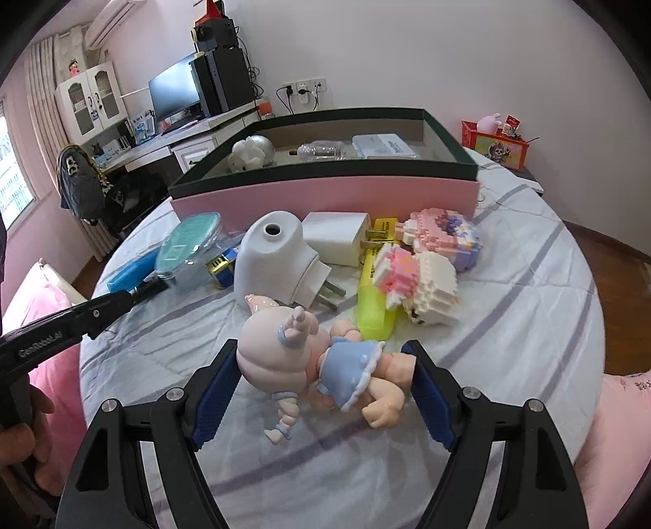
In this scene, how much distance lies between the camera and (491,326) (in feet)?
0.399

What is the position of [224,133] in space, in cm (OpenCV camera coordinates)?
(-45.3, -68.2, 97.3)

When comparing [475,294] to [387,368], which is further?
[475,294]

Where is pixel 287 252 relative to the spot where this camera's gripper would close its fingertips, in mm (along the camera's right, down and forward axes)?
(-19, -51, 4)

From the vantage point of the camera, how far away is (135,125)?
1.429m

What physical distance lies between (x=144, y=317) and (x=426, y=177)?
246 millimetres

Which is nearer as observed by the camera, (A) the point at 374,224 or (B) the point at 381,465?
(B) the point at 381,465

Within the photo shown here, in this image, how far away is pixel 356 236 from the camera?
16.2cm

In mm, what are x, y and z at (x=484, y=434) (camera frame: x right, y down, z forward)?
(45, 43, 48)

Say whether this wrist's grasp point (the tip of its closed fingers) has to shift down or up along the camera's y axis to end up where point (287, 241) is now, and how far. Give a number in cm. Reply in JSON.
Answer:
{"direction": "up", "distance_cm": 5.7}

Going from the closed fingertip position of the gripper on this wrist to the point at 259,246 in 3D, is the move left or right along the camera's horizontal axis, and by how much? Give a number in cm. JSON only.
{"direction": "left", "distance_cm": 3.4}

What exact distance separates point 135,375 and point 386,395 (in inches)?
6.52

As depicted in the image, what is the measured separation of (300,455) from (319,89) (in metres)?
1.493

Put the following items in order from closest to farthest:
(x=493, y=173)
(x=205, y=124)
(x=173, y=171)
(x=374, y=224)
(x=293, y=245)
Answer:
(x=293, y=245)
(x=374, y=224)
(x=493, y=173)
(x=205, y=124)
(x=173, y=171)

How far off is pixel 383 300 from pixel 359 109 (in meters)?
0.324

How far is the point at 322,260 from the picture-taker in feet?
0.578

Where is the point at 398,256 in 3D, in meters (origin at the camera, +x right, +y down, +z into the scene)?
(0.041, -0.012, 0.128)

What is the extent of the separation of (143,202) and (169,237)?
5.644 ft

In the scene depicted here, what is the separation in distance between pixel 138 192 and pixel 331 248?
187.1cm

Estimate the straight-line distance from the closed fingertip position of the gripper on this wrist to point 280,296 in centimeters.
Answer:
3.9

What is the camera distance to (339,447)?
0.316ft

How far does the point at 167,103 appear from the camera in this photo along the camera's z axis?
3.719 ft

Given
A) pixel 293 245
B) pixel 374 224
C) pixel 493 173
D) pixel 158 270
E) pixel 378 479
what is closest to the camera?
pixel 378 479

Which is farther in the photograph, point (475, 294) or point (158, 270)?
point (158, 270)

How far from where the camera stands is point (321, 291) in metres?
0.160

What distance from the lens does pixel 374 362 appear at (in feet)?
0.286

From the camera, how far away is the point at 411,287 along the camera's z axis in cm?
12.4
